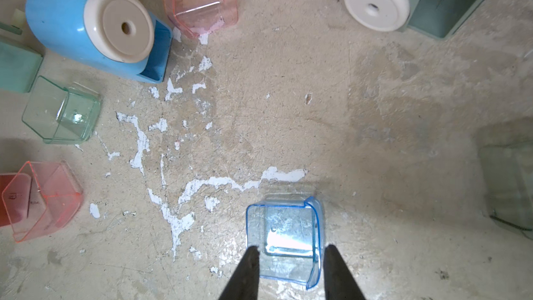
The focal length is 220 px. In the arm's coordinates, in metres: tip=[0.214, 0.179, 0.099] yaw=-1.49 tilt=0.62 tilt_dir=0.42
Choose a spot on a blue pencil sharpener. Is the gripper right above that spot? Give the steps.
Blue pencil sharpener: at (92, 26)
Where the gripper would land: (313, 214)
Error right in the picture ≈ -0.143 m
Error up in the picture ≈ 0.124 m
Picture right, in the arm's axes = (cos(yaw), sin(yaw)) = (cos(-1.49), sin(-1.49)) = (0.081, -0.997)
Picture up, in the arm's axes = (-sin(yaw), cos(yaw)) = (0.997, 0.081)
Move = error right × picture right + error up × picture up = -0.143 × (0.081, -0.997) + 0.124 × (0.997, 0.081) = (0.112, 0.153) m
Target = tip + move = (0.214, 0.179) + (0.112, 0.153) = (0.326, 0.332) m
Distance to move = √(0.112² + 0.153²) = 0.190 m
Lined up (within 0.02 m)? 0.190 ≥ 0.02, so no
